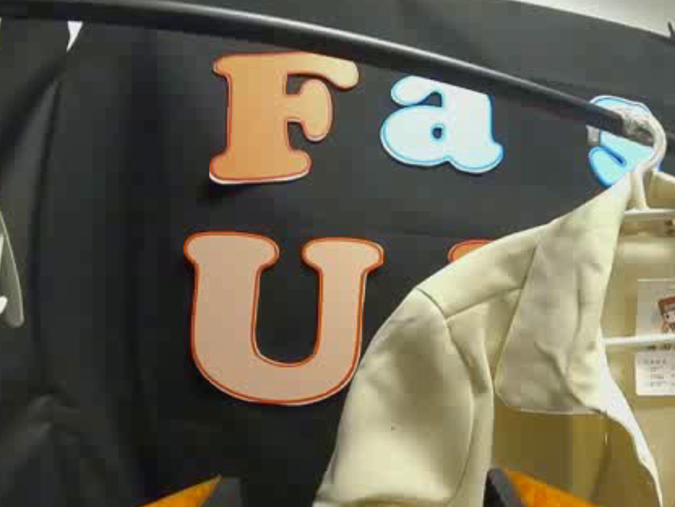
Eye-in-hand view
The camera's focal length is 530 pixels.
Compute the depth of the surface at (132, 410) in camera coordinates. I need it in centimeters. Roughly 81.8 centimeters
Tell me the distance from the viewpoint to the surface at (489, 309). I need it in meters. Roughly 0.335 meters
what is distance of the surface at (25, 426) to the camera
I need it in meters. Roughly 0.705 meters
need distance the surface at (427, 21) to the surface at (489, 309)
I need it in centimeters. Roughly 89.5 centimeters
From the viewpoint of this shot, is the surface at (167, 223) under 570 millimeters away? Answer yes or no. No
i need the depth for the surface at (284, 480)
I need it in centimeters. Roughly 78.5 centimeters
